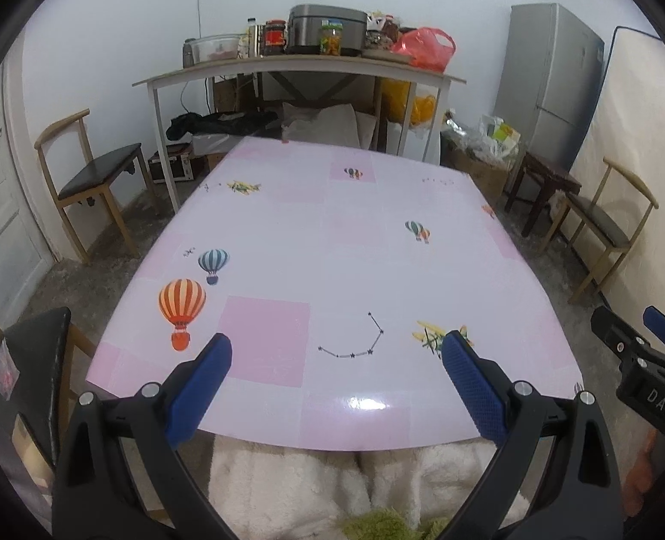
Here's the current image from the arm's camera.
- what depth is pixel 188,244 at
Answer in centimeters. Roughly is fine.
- Roughly 34 centimeters.
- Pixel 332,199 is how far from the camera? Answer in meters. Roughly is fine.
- I'd estimate 0.45 meters.
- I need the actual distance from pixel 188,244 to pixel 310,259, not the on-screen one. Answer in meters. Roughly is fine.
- About 0.18 meters.
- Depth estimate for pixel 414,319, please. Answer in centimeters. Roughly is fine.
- That's 28 centimeters.
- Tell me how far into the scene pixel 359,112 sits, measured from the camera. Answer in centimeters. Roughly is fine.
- Maybe 127 centimeters.
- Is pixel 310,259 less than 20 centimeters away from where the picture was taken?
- no
